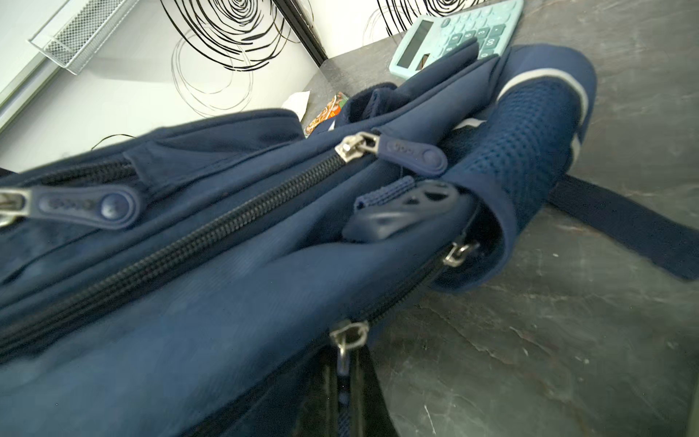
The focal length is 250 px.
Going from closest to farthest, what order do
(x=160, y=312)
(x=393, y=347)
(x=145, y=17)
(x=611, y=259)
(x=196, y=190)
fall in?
(x=160, y=312) → (x=196, y=190) → (x=611, y=259) → (x=393, y=347) → (x=145, y=17)

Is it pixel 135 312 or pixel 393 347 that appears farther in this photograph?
pixel 393 347

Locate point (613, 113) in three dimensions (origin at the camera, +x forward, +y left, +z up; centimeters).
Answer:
(19.4, -21.7, 7.7)

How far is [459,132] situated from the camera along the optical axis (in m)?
0.158

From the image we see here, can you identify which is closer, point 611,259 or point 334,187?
point 334,187

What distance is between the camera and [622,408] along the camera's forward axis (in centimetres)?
12.4

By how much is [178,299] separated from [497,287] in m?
0.201

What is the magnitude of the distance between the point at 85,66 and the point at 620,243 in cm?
82.2

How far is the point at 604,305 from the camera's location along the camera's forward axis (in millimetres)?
146

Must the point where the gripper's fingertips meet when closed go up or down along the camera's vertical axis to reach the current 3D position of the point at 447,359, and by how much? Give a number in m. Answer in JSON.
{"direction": "down", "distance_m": 0.048}

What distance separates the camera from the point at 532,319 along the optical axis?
0.533ft

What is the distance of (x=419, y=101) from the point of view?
0.526 ft

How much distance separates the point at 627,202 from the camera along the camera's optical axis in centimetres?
16.1

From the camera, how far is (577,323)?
0.148 metres

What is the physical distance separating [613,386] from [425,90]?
0.649ft

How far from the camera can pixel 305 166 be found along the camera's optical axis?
0.428 ft

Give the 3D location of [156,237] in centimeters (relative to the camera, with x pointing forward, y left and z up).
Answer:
(10.1, 7.7, -0.8)

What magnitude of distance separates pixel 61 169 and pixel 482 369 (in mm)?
250

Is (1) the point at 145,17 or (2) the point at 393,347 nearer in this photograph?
(2) the point at 393,347

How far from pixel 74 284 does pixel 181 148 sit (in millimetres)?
70

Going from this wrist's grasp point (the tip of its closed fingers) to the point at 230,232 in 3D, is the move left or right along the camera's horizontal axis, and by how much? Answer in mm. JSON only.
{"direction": "left", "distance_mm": 47}

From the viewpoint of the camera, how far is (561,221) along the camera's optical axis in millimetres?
180

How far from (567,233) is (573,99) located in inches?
3.64

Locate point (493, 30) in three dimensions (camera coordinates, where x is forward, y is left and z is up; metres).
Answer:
(0.310, -0.194, 0.223)

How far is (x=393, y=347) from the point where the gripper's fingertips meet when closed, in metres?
0.133

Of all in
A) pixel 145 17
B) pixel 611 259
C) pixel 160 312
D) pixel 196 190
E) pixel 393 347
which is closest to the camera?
pixel 160 312

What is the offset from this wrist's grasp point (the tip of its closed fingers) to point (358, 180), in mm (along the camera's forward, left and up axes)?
(26, -9, 67)
